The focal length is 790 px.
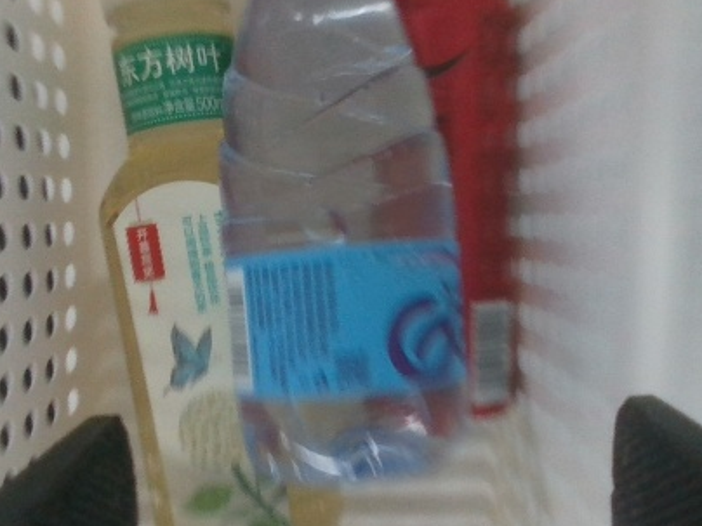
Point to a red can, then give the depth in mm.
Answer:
[468, 162], 244 mm

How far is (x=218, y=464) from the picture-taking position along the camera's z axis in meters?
0.252

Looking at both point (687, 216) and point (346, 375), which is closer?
point (346, 375)

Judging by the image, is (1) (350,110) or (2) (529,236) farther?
(2) (529,236)

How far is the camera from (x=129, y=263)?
251 mm

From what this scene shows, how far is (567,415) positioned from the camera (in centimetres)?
25.2

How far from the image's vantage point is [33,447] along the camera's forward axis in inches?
10.07

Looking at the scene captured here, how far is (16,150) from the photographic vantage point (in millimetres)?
253

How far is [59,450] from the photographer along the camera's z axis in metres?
0.104

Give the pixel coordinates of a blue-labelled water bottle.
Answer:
(341, 249)

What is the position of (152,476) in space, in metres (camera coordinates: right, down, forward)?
(-0.065, 0.070, 0.259)

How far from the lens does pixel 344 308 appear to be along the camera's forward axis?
0.204 meters

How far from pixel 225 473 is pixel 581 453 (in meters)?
0.112

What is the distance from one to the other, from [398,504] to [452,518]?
0.022 metres

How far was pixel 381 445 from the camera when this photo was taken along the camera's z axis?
217 millimetres

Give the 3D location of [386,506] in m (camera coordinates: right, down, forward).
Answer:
(0.014, 0.095, 0.308)

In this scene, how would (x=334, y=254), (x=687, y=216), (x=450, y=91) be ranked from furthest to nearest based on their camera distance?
1. (x=687, y=216)
2. (x=450, y=91)
3. (x=334, y=254)

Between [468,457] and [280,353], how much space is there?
5.00 inches

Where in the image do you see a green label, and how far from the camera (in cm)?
(174, 82), 25.2 cm

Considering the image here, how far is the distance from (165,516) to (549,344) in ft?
0.451
